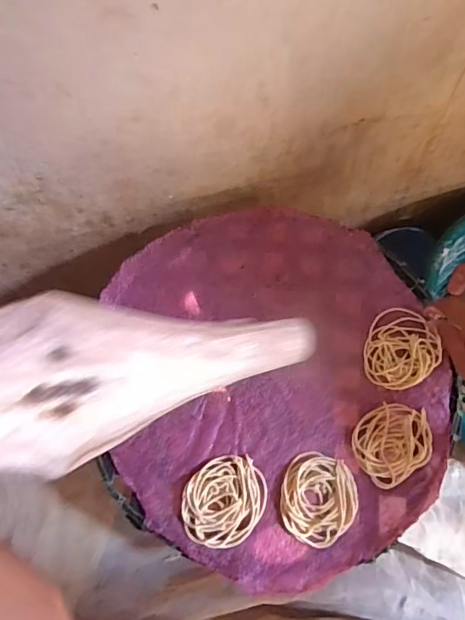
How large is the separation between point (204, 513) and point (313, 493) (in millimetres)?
100

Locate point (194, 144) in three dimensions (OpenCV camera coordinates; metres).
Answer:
(-0.038, -0.165, 0.470)

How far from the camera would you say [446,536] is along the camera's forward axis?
476 mm

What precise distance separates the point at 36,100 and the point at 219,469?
1.167ft

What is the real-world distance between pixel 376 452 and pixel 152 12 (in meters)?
0.407

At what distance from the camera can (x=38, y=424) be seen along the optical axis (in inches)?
7.04

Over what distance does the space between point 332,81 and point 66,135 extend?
0.248 m

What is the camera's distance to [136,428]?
8.33 inches

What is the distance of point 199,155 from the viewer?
485 millimetres

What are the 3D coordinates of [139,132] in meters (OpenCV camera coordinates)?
(-0.087, -0.165, 0.438)

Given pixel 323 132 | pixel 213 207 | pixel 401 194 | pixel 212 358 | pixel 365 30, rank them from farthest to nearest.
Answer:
pixel 401 194 → pixel 213 207 → pixel 323 132 → pixel 365 30 → pixel 212 358

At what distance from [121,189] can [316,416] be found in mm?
307

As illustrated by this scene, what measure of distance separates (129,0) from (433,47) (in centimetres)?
27.8

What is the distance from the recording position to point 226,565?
0.407 m

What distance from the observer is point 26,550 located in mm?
472

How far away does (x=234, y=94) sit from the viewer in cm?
42.8

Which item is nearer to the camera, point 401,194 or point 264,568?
point 264,568

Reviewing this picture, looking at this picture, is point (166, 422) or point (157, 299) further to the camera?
point (157, 299)

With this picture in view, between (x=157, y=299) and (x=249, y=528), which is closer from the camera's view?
(x=249, y=528)

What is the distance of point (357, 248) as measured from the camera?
50.7 centimetres

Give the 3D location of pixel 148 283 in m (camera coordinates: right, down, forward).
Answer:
(-0.090, -0.029, 0.508)

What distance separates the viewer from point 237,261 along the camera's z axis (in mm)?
516

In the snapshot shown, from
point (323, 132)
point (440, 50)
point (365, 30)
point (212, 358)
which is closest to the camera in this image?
point (212, 358)
